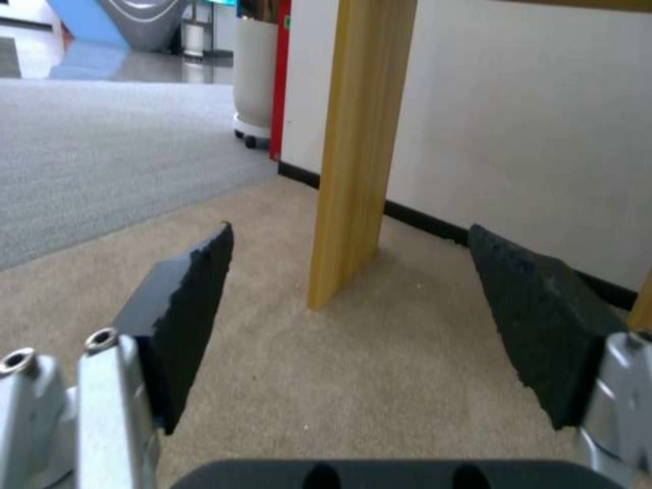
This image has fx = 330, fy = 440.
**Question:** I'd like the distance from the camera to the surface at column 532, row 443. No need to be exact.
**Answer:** 57 cm

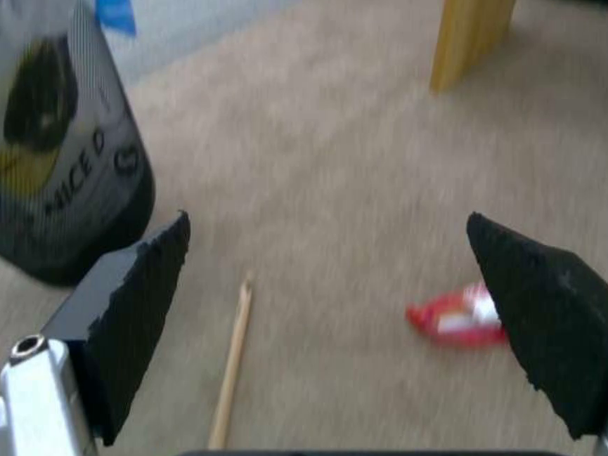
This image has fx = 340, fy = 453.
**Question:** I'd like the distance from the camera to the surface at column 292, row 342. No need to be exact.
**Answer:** 42 cm

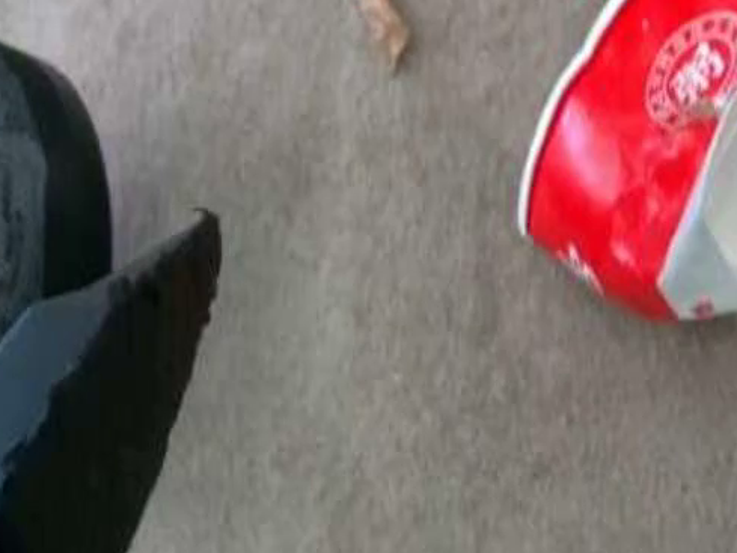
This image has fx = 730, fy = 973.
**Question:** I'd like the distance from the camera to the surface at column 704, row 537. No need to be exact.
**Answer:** 26 cm

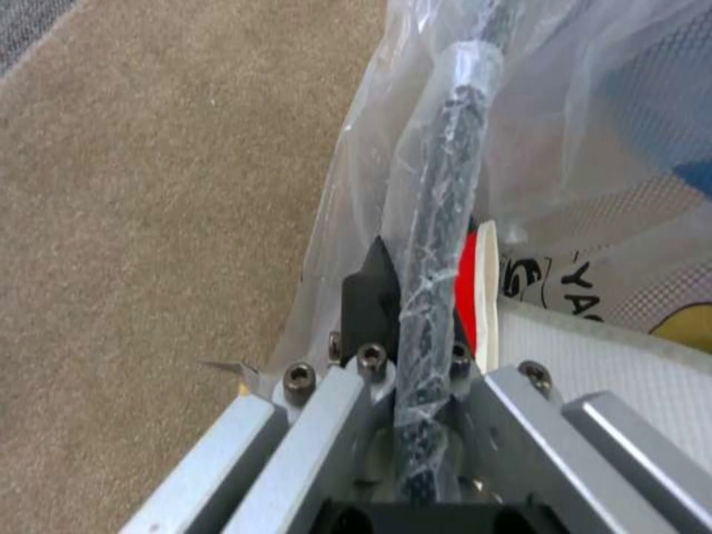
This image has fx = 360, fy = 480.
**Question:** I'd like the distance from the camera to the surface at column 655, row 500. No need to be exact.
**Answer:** 7 cm

